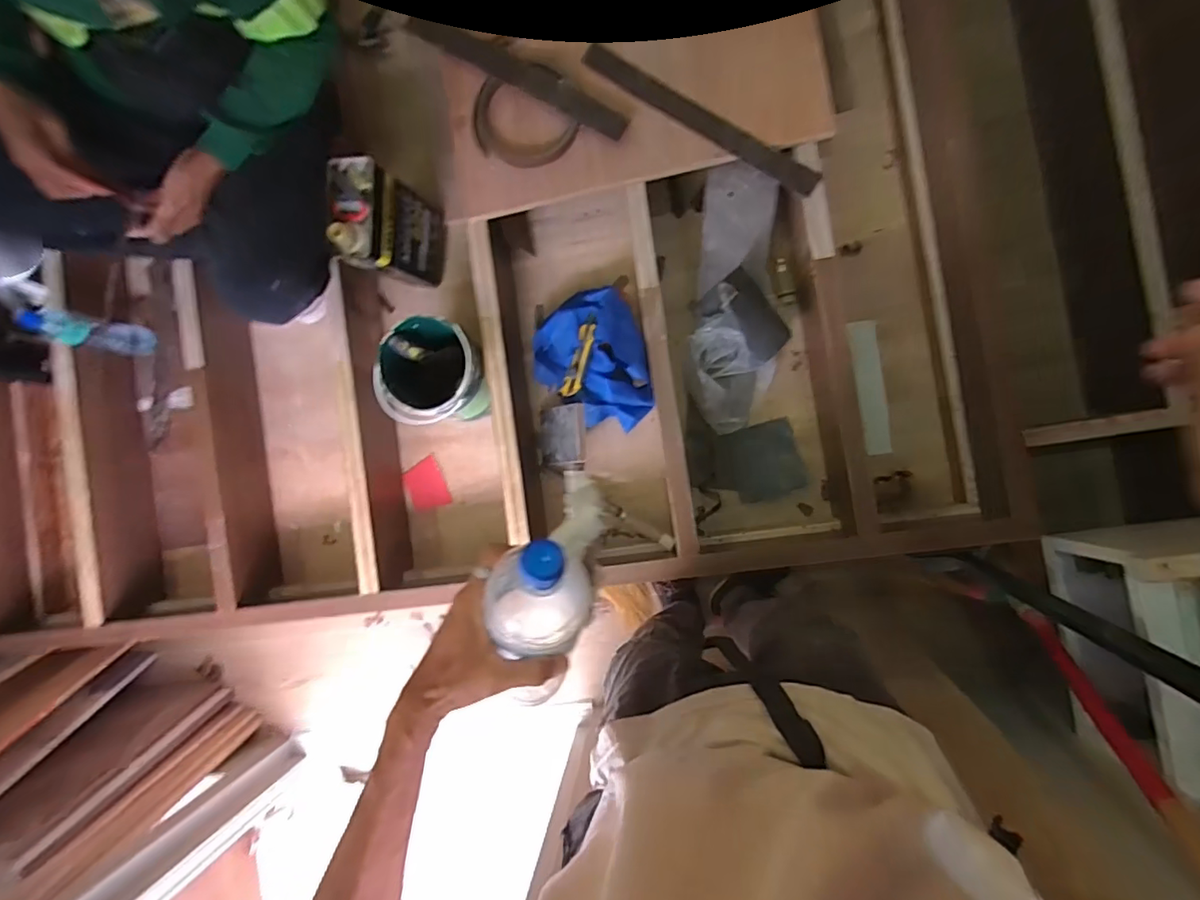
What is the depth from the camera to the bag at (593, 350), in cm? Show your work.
Edges: (593, 288), (593, 427)
True size parallel to the image plane ≈ 27.5 cm
Size in the image = 427 - 288 = 139 px
Focal length ≈ 540 px
Depth = focal length * true size / size in the image = 540 * 27.5 / 139 = 106.8 cm
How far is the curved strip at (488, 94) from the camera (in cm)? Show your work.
Edges: (472, 124), (580, 124)
True size parallel to the image plane ≈ 19.1 cm
Size in the image = 580 - 472 = 108 px
Depth = focal length * true size / size in the image = 540 * 19.1 / 108 = 95.5 cm
